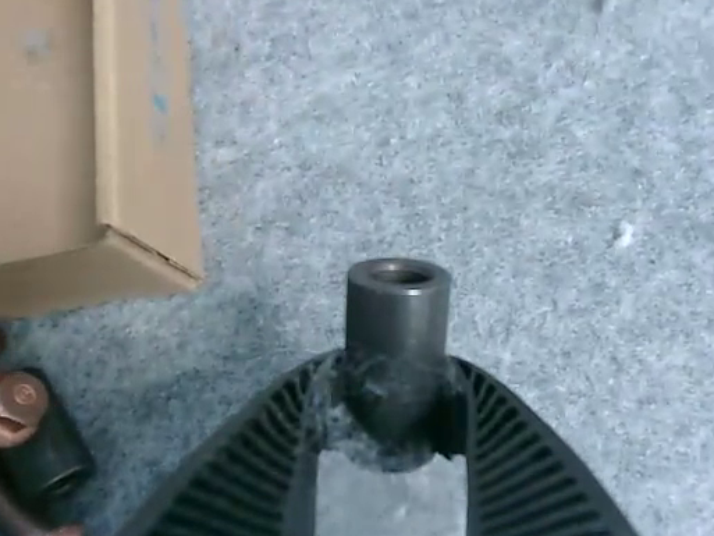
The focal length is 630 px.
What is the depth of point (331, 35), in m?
0.215
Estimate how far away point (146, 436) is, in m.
0.179
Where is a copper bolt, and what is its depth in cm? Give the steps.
Pixel: (7, 403)
Opposite edges: (6, 372), (6, 446)
Apparent size = 446 - 372 = 74 px
Actual size ≈ 1.9 cm
Depth = focal length × actual size / apparent size = 630 × 1.9 / 74 = 16.2 cm
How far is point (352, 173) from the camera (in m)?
0.200
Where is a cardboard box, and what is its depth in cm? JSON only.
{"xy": [81, 188], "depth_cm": 19.9}
